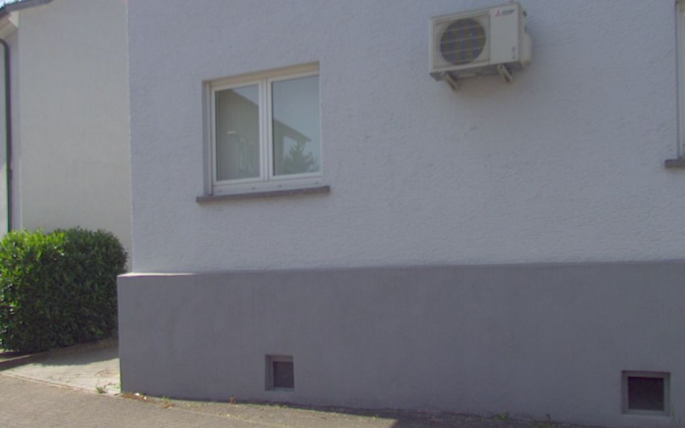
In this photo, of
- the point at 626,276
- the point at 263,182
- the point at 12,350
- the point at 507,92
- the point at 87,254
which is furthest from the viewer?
the point at 87,254

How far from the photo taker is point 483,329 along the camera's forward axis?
6.84 meters

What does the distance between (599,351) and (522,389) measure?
726 millimetres

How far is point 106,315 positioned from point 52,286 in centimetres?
138

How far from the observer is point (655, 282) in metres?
6.37

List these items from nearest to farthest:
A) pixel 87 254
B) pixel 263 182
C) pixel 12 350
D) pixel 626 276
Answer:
pixel 626 276, pixel 263 182, pixel 12 350, pixel 87 254

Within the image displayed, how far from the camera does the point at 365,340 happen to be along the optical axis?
7287 mm

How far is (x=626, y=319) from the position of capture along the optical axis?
6.41 metres

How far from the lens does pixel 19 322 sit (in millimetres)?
11456

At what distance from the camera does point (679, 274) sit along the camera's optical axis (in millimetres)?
6286

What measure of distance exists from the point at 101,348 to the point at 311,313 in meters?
6.66

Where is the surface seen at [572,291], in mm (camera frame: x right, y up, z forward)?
(1985, -667, 6594)

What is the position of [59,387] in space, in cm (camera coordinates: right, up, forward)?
(-368, -218, 911)

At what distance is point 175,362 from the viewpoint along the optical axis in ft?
26.7

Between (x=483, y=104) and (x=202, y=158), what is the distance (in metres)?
3.15

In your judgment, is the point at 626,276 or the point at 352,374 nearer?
the point at 626,276

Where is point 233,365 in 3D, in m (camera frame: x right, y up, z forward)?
(-1.20, -1.61, 7.86)

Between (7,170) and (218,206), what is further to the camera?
(7,170)

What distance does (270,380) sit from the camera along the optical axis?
7760 mm

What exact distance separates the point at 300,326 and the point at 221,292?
1.02 metres

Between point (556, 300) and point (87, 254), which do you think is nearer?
point (556, 300)

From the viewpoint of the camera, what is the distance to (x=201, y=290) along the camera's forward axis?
8.07 m

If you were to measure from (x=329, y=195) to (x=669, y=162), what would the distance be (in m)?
3.10
